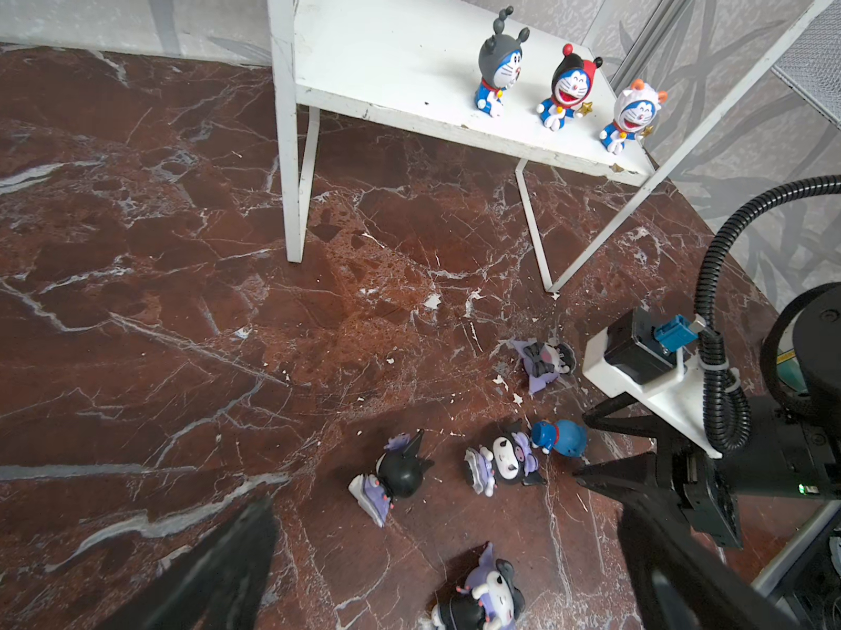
tcp to the purple toy at pixel (398, 475) along the approach axis, how far
No need to be exact.
Answer:
111 millimetres.
tcp to the blue-headed toy at pixel (500, 55) along the approach axis, how far
No need to be exact.
Answer:
212 millimetres.
tcp to the blue toy at pixel (563, 436) along the approach axis, how far
No need to be exact.
Answer:
172 millimetres.
Sideways, where's the blue toy at pixel (563, 436) compared to the fingertips? No need to be exact.
Answer:
Right: 105 millimetres.
how much to move the arm left or right and up or down so it lines up with the blue-headed toy at pixel (500, 55)
No need to be exact.
Answer:
Right: 37 millimetres; up: 124 millimetres.
Which direction and how far sideways to align the fingertips with the purple toy at pixel (398, 475)? No need to be exact.
Answer:
Left: 32 millimetres.
